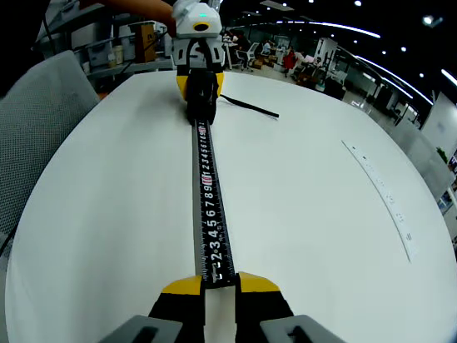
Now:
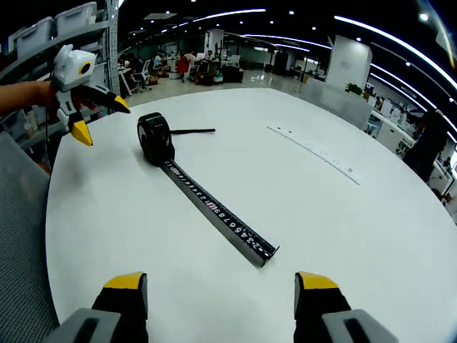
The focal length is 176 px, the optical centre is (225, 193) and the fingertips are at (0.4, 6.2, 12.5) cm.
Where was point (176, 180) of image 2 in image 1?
[195, 139]
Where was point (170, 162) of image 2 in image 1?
[204, 123]
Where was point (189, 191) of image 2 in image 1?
[197, 154]
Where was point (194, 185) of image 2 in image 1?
[209, 150]
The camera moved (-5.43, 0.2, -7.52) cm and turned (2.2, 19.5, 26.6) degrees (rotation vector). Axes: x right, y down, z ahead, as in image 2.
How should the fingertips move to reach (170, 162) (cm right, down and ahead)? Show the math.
Same point in image 1: (204, 123)
Lens distortion: small
Corrected for the turn = (204, 123) rotated by (-2.2, -19.5, -26.6) degrees = (108, 155)
Parallax in x = 108 - 170 = -62 px
Pixels from centre = 108 - 225 = -117 px
Depth = (focal length * move right - pixels from centre * move ahead) / parallax = (176 * (-5.43) - (-117) * (-7.52)) / (-62) = (-955.68 - 879.84) / (-62) = -1835.52 / (-62) = 29.6 cm
Right of the camera: about -9.7 cm
Down from the camera: about -5.4 cm
Offset = (right, down, depth) - fingertips = (-9.7, -5.4, 29.6) - (0.4, 6.2, 12.5) = (-10.1, -11.6, 17.1) cm
Would the fingertips close on that exact spot? no
